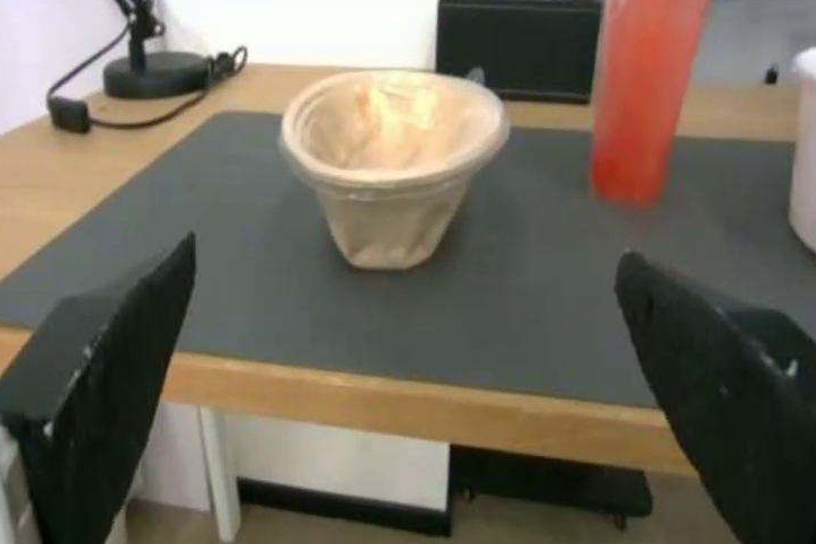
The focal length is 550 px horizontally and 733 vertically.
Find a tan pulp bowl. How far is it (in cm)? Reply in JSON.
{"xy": [390, 146], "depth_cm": 44.7}
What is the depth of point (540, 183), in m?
0.48
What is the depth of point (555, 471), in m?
1.33
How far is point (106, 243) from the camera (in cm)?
39.8
